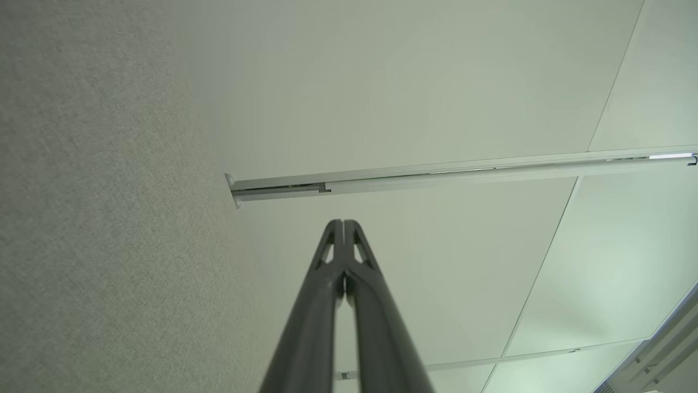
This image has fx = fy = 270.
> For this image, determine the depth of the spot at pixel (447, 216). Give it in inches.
Roughly 33.1 inches.
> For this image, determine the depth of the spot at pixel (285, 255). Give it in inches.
Roughly 34.5 inches.
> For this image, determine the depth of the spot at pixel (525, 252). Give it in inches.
Roughly 37.1 inches.
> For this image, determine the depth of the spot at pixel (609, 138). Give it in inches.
Roughly 29.0 inches.
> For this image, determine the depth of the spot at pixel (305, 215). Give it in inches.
Roughly 31.5 inches.
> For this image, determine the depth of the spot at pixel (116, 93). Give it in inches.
Roughly 7.4 inches.
